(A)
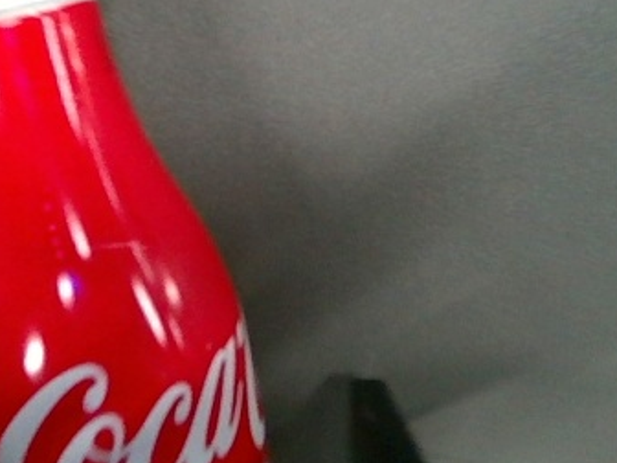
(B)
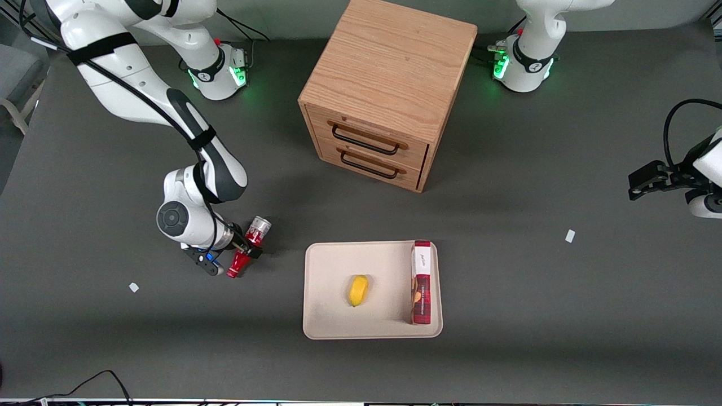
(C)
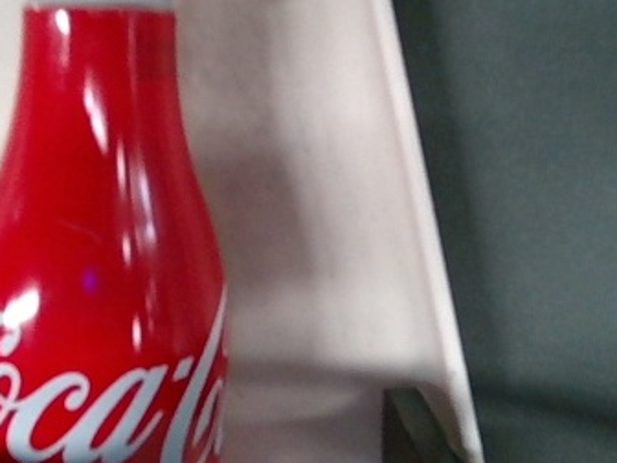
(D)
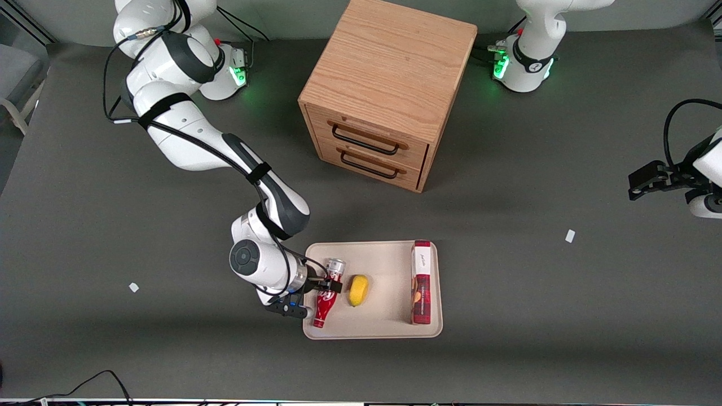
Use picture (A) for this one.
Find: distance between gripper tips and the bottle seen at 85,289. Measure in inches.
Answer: The bottle seen at 85,289 sits 2.6 in from the gripper's fingertips.
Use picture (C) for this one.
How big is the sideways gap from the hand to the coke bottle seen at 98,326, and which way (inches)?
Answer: The lateral shift required before the jaws line up with the coke bottle seen at 98,326 is 0.4 in to the left.
